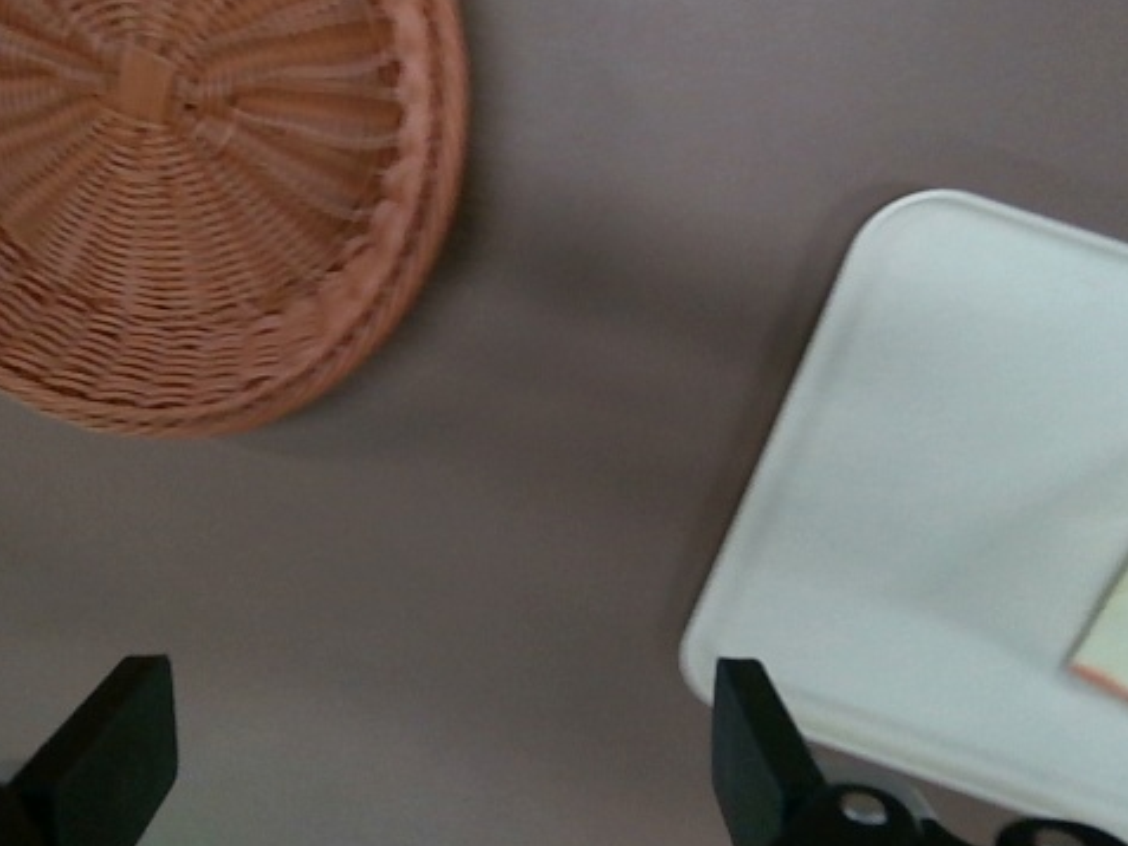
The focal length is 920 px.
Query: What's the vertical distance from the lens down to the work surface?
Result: 398 mm
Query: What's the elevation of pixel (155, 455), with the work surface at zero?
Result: 0 mm
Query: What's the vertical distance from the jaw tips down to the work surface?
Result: 262 mm
